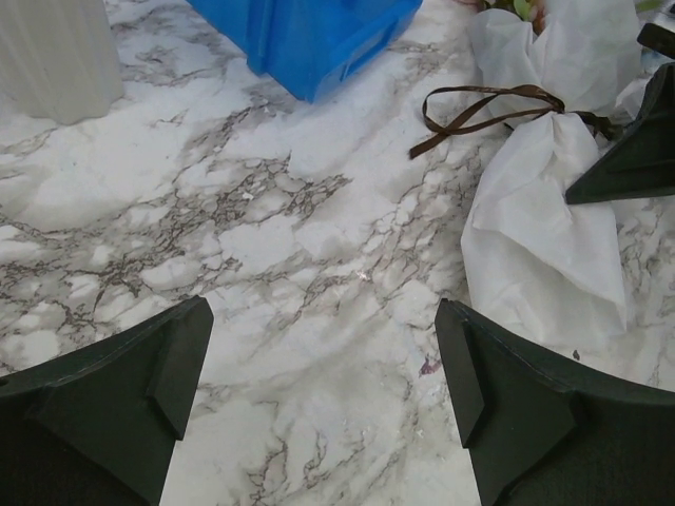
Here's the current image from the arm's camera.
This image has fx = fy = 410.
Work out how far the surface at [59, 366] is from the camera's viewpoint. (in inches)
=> 3.4 in
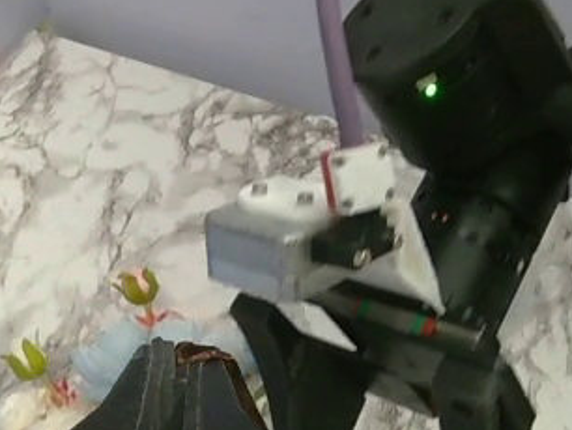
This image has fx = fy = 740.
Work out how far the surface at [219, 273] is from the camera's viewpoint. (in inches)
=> 10.0 in
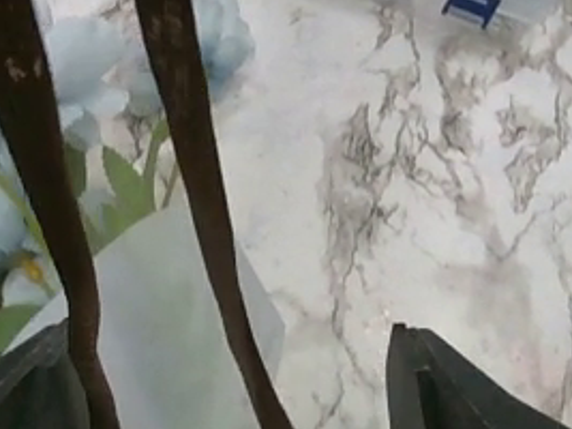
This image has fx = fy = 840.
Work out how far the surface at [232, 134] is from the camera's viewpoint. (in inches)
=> 17.2 in
